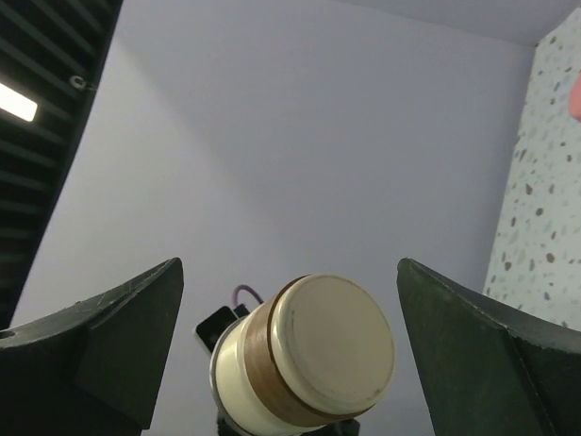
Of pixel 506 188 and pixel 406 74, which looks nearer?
pixel 506 188

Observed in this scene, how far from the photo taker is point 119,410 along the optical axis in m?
0.10

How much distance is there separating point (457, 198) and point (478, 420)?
2.428ft

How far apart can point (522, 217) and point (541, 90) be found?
0.25 metres

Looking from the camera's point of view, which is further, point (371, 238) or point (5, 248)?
point (5, 248)

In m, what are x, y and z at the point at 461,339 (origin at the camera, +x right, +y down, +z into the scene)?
(0.043, 0.030, 0.091)

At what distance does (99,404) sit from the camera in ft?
0.28

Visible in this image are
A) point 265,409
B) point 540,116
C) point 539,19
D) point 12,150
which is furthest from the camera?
point 12,150

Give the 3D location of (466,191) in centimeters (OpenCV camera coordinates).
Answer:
(36.1, -5.5, 75.5)

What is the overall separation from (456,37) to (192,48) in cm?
58.3

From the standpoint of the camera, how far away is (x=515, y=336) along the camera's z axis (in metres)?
0.07

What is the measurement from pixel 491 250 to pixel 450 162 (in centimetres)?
19.5

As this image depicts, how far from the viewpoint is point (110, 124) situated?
83.4cm

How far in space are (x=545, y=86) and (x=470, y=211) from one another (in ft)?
0.85

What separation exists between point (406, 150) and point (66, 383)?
777 millimetres

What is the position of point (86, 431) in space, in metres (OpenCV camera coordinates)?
(-0.046, 0.048, 0.082)

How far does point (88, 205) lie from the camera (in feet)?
2.67

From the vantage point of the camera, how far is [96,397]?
0.09m

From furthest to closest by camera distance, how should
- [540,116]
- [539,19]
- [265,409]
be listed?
[539,19], [540,116], [265,409]

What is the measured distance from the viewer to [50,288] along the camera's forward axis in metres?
0.79

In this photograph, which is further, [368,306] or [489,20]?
[489,20]

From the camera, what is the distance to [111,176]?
817 millimetres

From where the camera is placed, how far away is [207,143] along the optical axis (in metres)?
0.81
